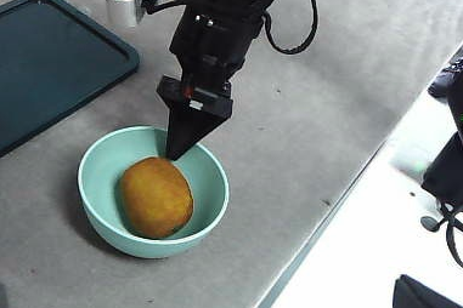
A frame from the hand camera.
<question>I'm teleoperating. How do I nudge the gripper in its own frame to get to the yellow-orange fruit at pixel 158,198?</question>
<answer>Left by 36mm, down by 111mm, forward by 297mm</answer>
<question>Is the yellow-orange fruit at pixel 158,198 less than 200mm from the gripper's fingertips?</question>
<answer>No</answer>
